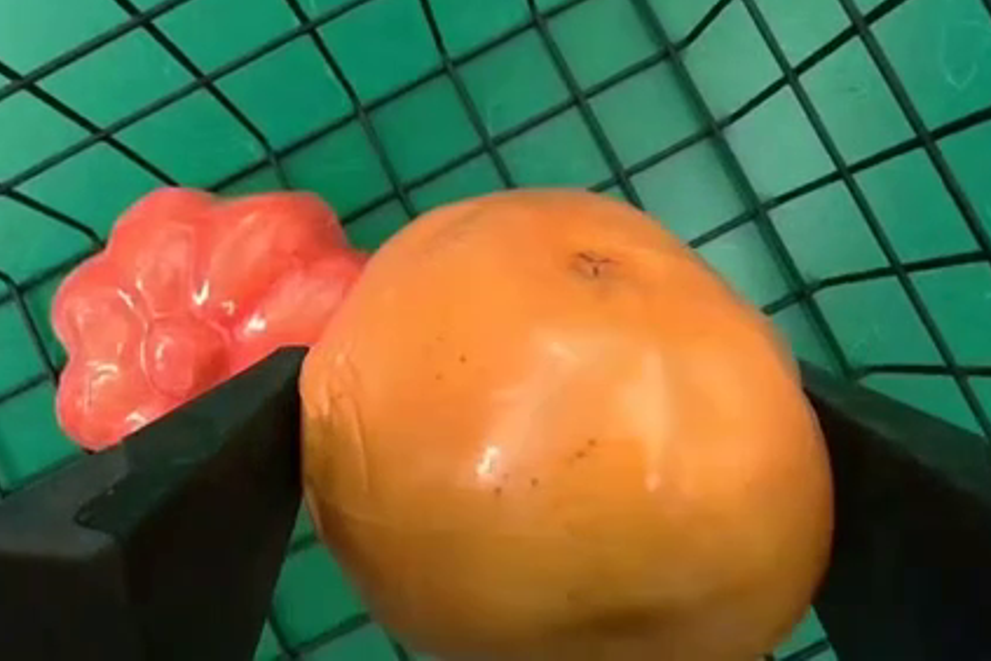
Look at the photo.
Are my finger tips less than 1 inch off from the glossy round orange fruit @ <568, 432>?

nope

